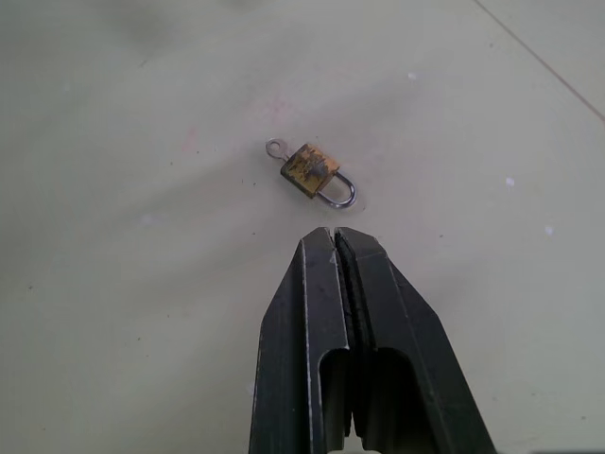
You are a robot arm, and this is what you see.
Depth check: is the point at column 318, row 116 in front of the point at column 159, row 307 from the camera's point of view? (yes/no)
No.
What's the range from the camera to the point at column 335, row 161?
Roughly 20.1 centimetres.
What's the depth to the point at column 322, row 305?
Roughly 6.7 centimetres.
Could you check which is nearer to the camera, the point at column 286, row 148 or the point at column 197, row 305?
The point at column 197, row 305.
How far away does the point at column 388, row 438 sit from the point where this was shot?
Roughly 6.3 centimetres.
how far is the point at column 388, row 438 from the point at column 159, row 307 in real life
Roughly 12.7 centimetres.
